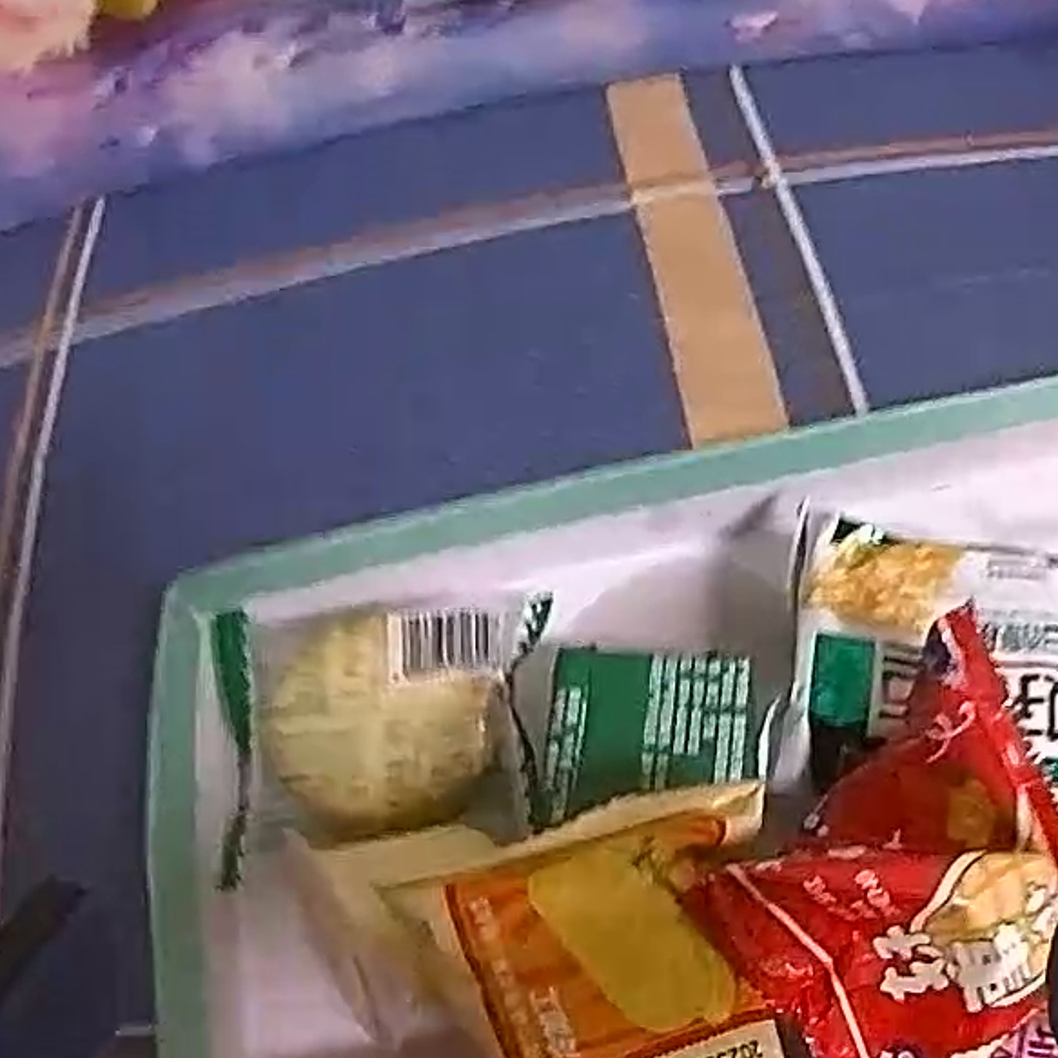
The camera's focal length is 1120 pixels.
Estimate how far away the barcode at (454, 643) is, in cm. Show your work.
Actual size ≈ 2.4 cm
Edges: (395, 646), (505, 642)
Size in the image = sqrt((505 - 395)^2 + (646 - 642)^2) = 110 px
Distance from the camera = focal length * actual size / size in the image = 1120 * 2.4 / 110 = 24.4 cm
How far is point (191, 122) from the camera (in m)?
0.361
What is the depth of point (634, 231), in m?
0.329
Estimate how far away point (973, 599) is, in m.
0.221
